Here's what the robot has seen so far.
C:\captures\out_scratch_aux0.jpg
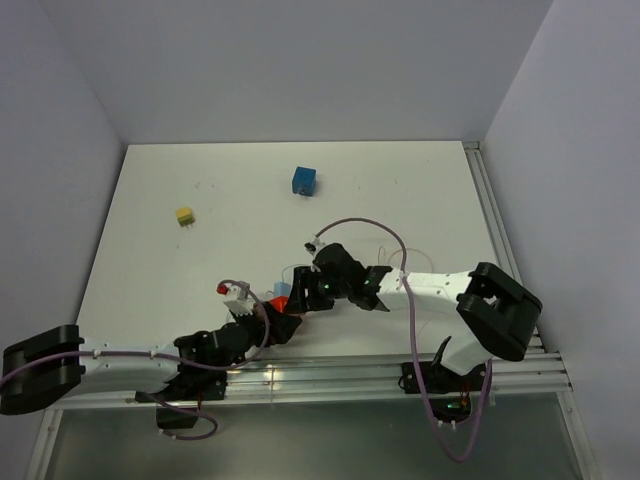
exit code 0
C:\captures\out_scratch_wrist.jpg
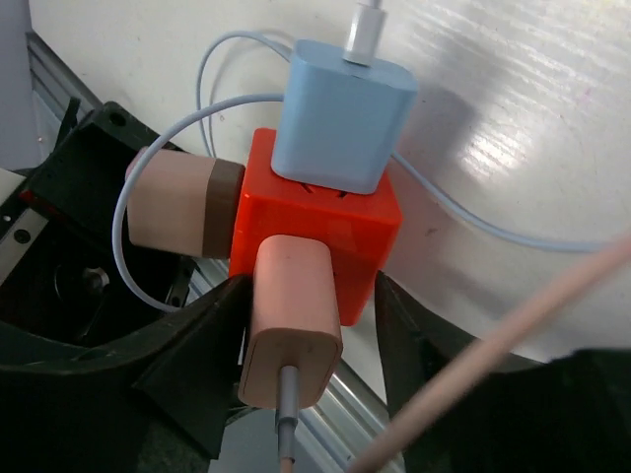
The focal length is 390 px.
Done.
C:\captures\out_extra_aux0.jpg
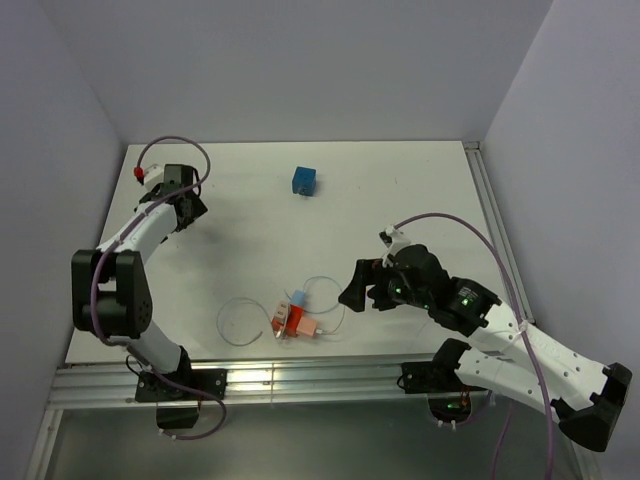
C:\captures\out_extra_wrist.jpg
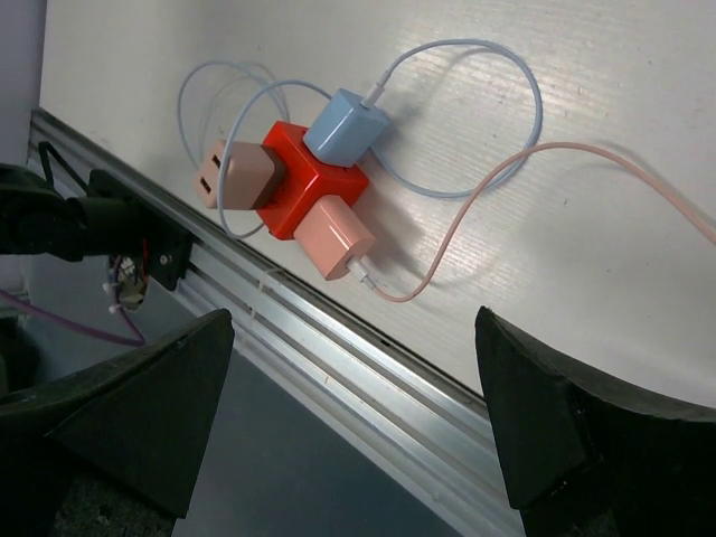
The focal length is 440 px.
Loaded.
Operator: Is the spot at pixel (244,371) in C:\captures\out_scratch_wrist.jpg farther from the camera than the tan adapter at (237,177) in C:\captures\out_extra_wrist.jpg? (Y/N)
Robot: N
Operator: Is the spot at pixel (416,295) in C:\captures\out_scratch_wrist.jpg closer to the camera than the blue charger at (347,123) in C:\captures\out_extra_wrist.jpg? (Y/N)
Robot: Y
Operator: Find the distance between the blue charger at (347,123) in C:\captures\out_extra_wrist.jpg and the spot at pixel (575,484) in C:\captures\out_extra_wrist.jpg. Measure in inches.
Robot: about 9.5 inches
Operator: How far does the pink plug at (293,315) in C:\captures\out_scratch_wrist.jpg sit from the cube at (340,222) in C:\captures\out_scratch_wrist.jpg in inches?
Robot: about 1.5 inches
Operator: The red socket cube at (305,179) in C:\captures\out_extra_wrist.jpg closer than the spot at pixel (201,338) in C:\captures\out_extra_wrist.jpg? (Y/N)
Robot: N
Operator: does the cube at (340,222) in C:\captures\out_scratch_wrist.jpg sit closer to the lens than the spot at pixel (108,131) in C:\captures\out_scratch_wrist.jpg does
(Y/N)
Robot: Y
